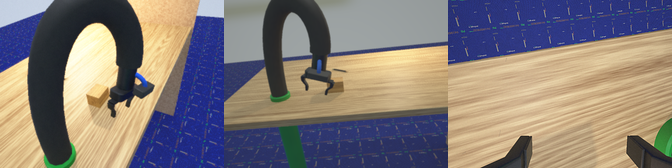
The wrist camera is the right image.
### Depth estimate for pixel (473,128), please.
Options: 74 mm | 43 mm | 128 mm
128 mm

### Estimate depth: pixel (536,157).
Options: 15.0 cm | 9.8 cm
15.0 cm

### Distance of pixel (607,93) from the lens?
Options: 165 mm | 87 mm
165 mm

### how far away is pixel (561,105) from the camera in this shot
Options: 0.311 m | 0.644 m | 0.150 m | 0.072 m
0.150 m

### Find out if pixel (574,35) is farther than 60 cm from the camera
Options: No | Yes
Yes

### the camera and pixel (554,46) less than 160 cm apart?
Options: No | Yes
Yes

